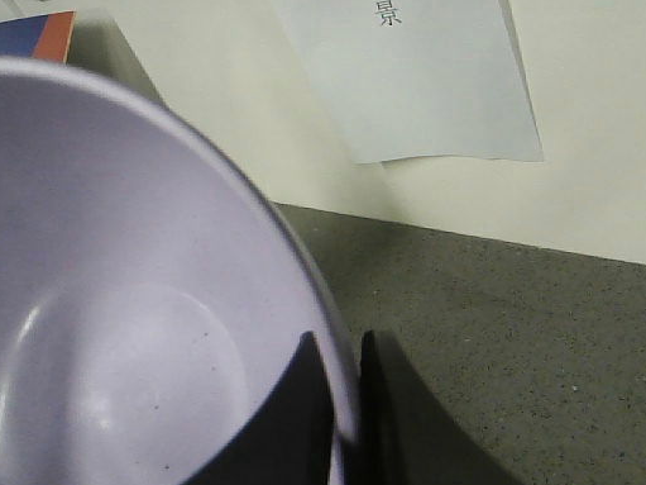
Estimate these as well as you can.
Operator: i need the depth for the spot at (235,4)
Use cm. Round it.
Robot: The spot at (235,4) sits about 65 cm away.
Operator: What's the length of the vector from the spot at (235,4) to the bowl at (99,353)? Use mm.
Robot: It comes to 561 mm.
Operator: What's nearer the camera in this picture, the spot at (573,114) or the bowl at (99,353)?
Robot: That would be the bowl at (99,353).
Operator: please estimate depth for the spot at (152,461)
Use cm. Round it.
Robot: 16 cm from the camera.
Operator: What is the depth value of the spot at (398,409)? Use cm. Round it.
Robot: Roughly 9 cm.
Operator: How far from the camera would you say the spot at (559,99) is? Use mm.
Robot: 483 mm or so.
